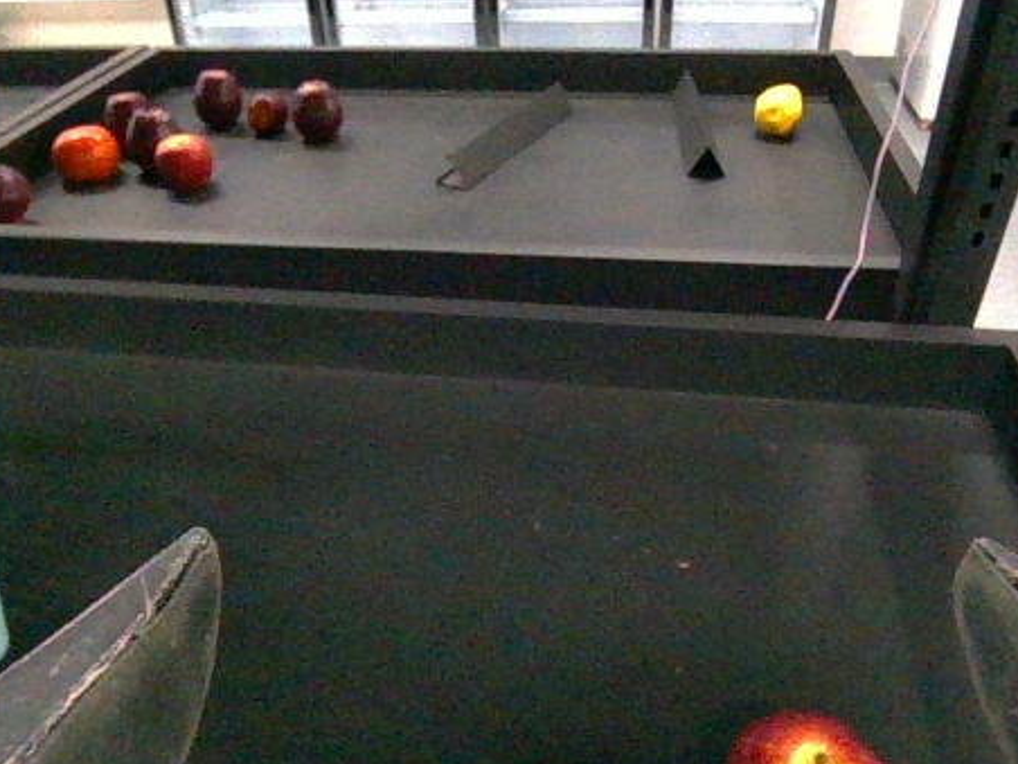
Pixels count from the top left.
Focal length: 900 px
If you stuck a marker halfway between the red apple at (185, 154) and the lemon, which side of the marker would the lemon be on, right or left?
Right

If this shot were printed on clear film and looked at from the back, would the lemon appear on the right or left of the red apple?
Left

